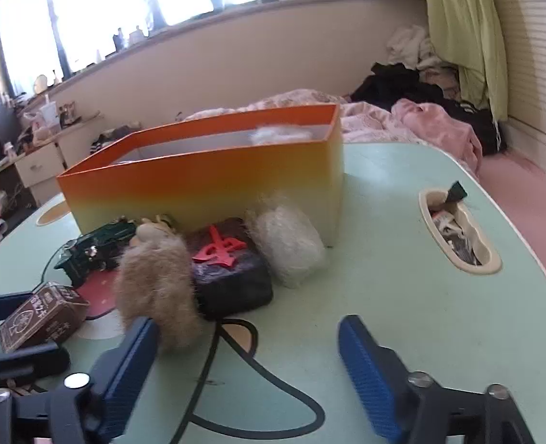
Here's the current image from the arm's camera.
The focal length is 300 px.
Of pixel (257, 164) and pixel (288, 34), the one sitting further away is pixel (288, 34).
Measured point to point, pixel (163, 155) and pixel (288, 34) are 113 centimetres apart.
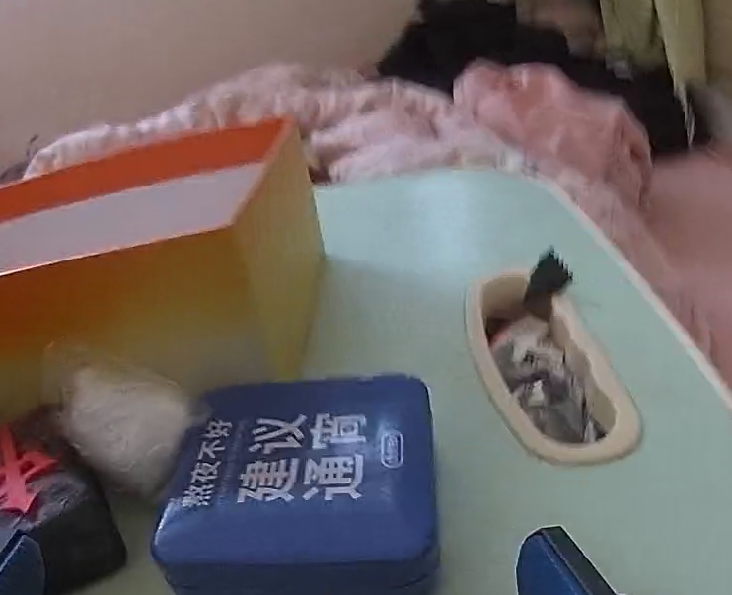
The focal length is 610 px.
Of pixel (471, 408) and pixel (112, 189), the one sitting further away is pixel (112, 189).
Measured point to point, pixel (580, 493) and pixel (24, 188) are 29 centimetres apart.
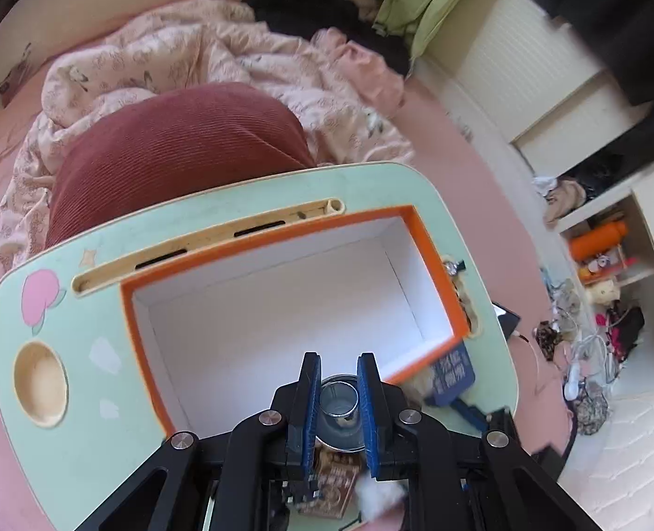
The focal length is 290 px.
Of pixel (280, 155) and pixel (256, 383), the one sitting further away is pixel (280, 155).
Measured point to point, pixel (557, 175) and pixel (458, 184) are 37 centimetres apart.
